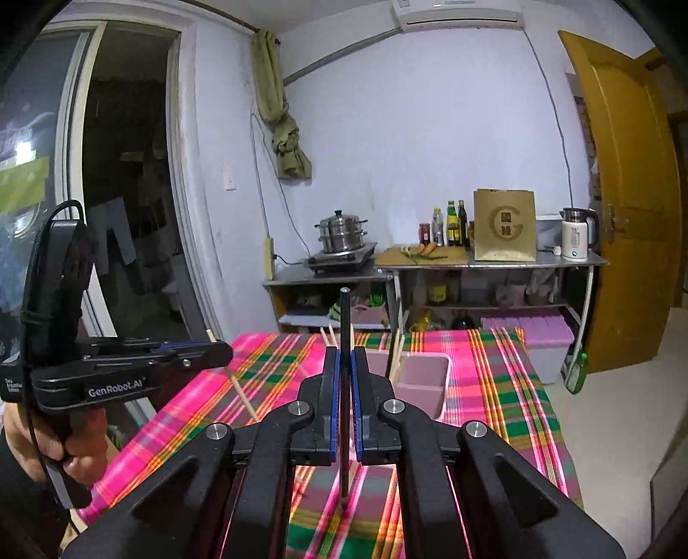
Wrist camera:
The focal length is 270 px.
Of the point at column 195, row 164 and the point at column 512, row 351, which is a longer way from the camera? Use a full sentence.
Of the point at column 195, row 164 and the point at column 512, row 351, the camera is farther from the point at column 195, row 164.

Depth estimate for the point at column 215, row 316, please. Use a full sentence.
The camera sees the point at column 215, row 316 at a depth of 127 cm.

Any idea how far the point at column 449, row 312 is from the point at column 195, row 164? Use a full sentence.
The 3D distance between the point at column 449, row 312 and the point at column 195, row 164 comes to 166 cm.

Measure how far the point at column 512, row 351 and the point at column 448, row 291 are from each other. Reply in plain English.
Straight-line distance, the point at column 512, row 351 to the point at column 448, row 291: 102 cm.

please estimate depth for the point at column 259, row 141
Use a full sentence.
Measured from the camera, the point at column 259, row 141 is 137 cm away.

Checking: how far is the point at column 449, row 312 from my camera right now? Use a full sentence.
Along the camera's viewing axis, the point at column 449, row 312 is 155 cm out.

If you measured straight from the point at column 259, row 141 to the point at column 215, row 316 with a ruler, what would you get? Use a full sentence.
Between the point at column 259, row 141 and the point at column 215, row 316, the distance is 105 cm.

